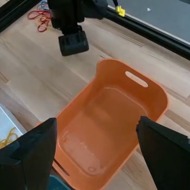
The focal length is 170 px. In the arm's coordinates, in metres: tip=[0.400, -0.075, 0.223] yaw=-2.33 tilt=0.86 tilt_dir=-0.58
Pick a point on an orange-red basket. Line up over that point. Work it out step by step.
Orange-red basket: pixel (111, 121)
Going straight down, the gripper lands at: (115, 163)
Error right in the picture ~ 0.000 m
Error up in the picture ~ 0.079 m
Picture right, in the arm's axes = (cos(yaw), sin(yaw)) = (cos(-2.33), sin(-2.33)) = (-0.688, -0.725)
Picture up, in the arm's axes = (-sin(yaw), cos(yaw)) = (0.725, -0.688)
Move = error right * picture right + error up * picture up = 0.000 * (-0.688, -0.725) + 0.079 * (0.725, -0.688) = (0.057, -0.054) m
Target = tip + move = (0.400, -0.075) + (0.057, -0.054) = (0.457, -0.129) m
Length of the move = sqrt(0.057**2 + (-0.054)**2) = 0.079 m
Lined up to begin with (within 0.02 m)? 0.079 >= 0.02, so no
